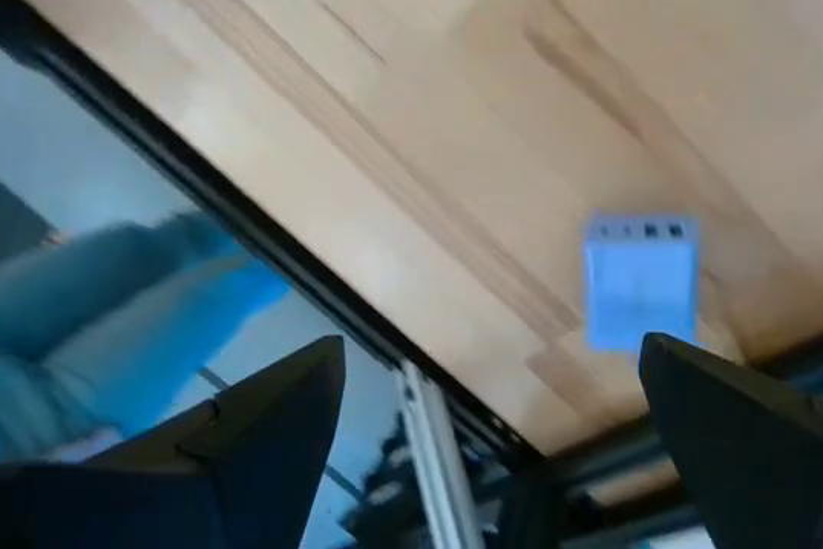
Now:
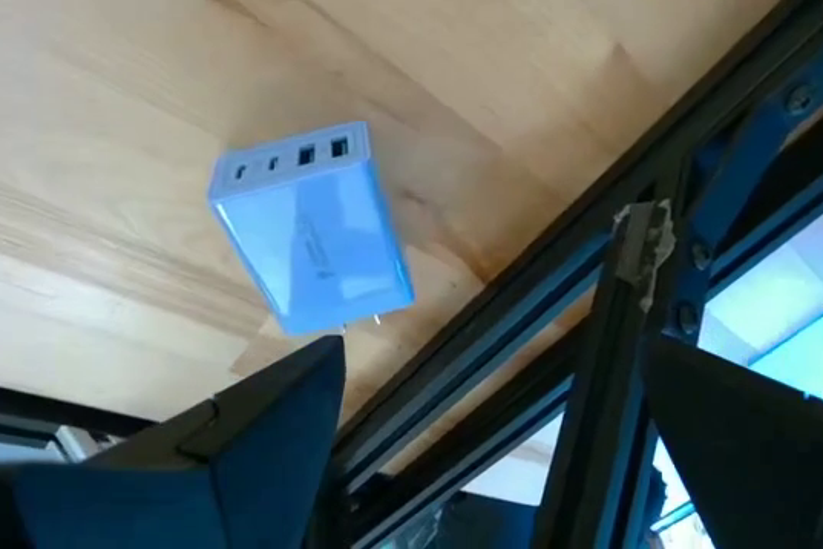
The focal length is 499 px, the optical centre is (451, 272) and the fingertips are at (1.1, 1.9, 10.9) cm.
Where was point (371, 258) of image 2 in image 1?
[671, 314]
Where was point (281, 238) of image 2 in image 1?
[616, 281]
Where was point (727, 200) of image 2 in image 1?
out of view
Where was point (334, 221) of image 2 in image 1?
[656, 281]
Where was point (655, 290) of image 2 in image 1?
out of view
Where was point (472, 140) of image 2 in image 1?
[775, 248]
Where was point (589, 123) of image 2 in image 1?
out of view
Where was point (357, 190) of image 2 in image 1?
[679, 264]
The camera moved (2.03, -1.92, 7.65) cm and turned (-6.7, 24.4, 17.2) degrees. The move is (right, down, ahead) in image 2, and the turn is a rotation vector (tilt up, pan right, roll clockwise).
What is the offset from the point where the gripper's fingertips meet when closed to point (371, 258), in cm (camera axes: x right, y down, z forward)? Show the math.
Same point in image 1: (671, 314)
Lens distortion: small
Without the rotation = (671, 314) rotated by (6.7, -24.4, -17.2) degrees = (443, 224)
Shift in x = 443 − 371 = 72 px
Pixels from centre = 443 − 451 = -8 px
Depth = (focal length × move right − pixels from centre × move ahead) ÷ shift = (499 × 2.03 − (-8) × 7.65) ÷ 72 = (1012.97 − (-61.2)) ÷ 72 = 1074.17 ÷ 72 = 14.9 cm
Right of the camera = (x − centre x) × depth ÷ focal length = (371 − 451) × 14.9 ÷ 499 = -2.4 cm
Down from the camera = (y − centre y) × depth ÷ focal length = (258 − 272) × 14.9 ÷ 499 = -0.4 cm
Offset = (right, down, depth) − fingertips = (-2.4, -0.4, 14.9) − (1.1, 1.9, 10.9) = (-3.5, -2.3, 4.0) cm
Between the fingers? no
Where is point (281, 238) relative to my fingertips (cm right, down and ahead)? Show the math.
Same point in image 1: (616, 281)
Lens distortion: small
Without the rotation = (616, 281) rotated by (6.7, -24.4, -17.2) degrees = (388, 207)
Shift in x = 388 − 281 = 107 px
Pixels from centre = 388 − 451 = -63 px
Depth = (focal length × move right − pixels from centre × move ahead) ÷ shift = (499 × 2.03 − (-63) × 7.65) ÷ 107 = (1012.97 − (-481.95)) ÷ 107 = 1494.92 ÷ 107 = 14.0 cm
Right of the camera = (x − centre x) × depth ÷ focal length = (281 − 451) × 14.0 ÷ 499 = -4.8 cm
Down from the camera = (y − centre y) × depth ÷ focal length = (238 − 272) × 14.0 ÷ 499 = -1.0 cm
Offset = (right, down, depth) − fingertips = (-4.8, -1.0, 14.0) − (1.1, 1.9, 10.9) = (-5.9, -2.9, 3.1) cm
Between the fingers? no
